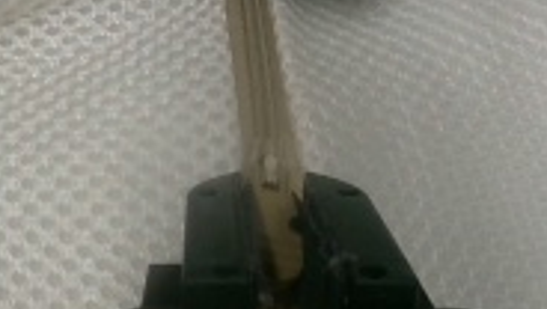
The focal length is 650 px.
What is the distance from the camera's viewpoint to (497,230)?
141 mm

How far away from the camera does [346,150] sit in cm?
13.2

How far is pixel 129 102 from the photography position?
0.120 metres

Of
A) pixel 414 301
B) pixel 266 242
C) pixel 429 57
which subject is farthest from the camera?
pixel 429 57

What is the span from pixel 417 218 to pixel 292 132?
0.033 metres

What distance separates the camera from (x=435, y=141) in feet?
0.476

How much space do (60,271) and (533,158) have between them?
10.3 centimetres

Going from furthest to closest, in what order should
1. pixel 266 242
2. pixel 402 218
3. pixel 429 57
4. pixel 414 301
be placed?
pixel 429 57, pixel 402 218, pixel 266 242, pixel 414 301

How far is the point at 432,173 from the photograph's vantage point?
14.2 cm

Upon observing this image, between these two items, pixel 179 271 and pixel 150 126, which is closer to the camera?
pixel 179 271

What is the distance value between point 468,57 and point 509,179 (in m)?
0.029

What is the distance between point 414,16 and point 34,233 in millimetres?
97

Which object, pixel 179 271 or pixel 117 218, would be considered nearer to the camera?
pixel 179 271

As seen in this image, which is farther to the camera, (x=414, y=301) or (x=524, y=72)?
(x=524, y=72)

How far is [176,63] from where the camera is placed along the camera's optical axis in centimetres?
13.1

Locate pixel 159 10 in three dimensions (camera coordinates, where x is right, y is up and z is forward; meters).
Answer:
(-0.025, 0.031, 0.142)

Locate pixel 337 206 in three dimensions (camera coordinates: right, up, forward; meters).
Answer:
(0.009, -0.007, 0.092)

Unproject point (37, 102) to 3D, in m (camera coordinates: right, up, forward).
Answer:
(-0.044, 0.010, 0.117)

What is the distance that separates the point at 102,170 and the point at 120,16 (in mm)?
44

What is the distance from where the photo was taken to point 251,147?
4.58 inches

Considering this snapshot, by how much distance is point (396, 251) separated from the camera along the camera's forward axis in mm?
81

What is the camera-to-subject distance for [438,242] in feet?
0.424

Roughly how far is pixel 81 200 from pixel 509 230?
3.52 inches
